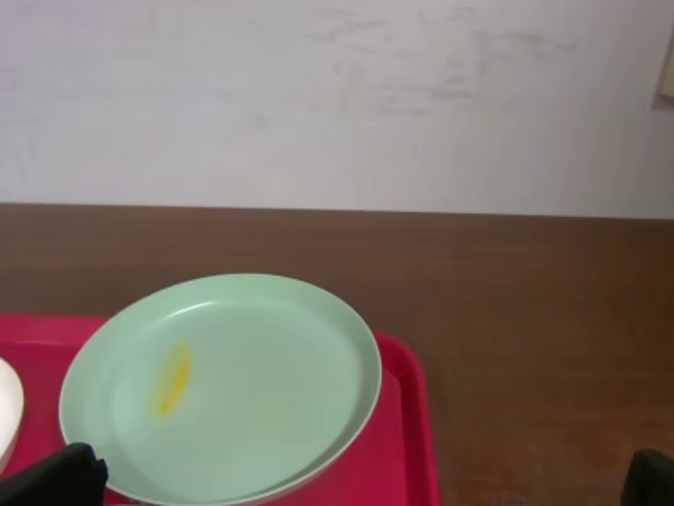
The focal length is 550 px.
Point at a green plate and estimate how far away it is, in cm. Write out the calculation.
Location: (209, 444)
Edge pixels: (73, 441), (374, 341)
Size in the image = sqrt((374 - 73)^2 + (441 - 341)^2) = 317 px
Real size: about 18.3 cm
Depth = focal length * real size / size in the image = 550 * 18.3 / 317 = 31.8 cm
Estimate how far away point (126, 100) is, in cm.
56.1
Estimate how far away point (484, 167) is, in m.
0.605
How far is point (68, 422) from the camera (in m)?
0.297
